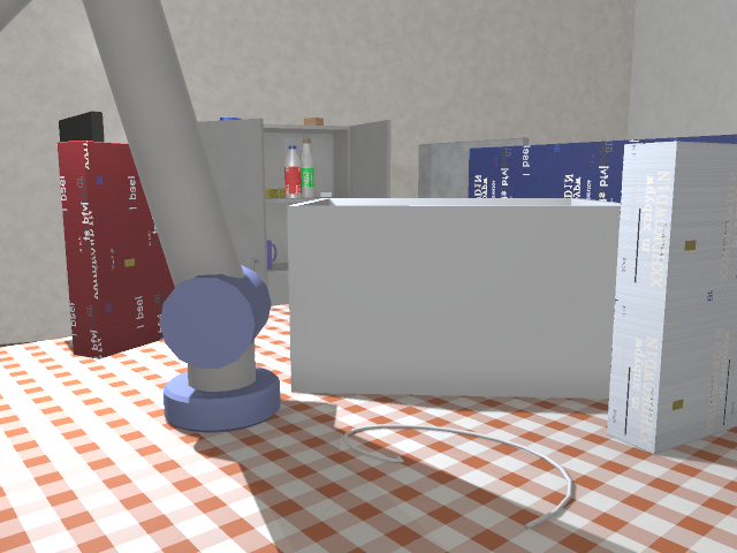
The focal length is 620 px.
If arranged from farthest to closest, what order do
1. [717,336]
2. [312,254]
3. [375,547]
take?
[312,254]
[717,336]
[375,547]

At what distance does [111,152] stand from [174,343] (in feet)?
1.276

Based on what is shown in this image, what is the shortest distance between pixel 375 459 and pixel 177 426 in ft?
0.695

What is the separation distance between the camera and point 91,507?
0.476 m

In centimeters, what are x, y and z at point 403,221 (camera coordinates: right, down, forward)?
(3.9, -6.1, 69.4)

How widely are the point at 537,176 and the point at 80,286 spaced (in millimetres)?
1005

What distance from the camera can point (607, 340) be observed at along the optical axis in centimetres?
70.0

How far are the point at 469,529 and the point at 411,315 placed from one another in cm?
29.9

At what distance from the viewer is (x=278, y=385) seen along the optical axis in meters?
0.664

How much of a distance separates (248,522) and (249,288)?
25.0 centimetres

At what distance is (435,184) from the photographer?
8.924ft

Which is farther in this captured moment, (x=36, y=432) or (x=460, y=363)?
(x=460, y=363)

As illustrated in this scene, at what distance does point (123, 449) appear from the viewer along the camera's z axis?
0.578 metres

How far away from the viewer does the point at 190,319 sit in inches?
23.88

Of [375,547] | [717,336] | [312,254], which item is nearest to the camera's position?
[375,547]

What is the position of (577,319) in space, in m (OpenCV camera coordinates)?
(0.236, 0.049, 0.698)

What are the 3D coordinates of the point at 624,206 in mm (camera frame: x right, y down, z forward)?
(237, -64, 571)

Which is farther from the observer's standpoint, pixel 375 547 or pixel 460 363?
pixel 460 363

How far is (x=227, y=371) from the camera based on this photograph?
633 millimetres

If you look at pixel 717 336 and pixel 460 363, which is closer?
pixel 717 336

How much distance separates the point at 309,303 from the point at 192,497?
10.86 inches

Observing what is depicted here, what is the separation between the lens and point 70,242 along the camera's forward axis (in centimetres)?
86.3

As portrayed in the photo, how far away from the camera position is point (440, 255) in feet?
2.287
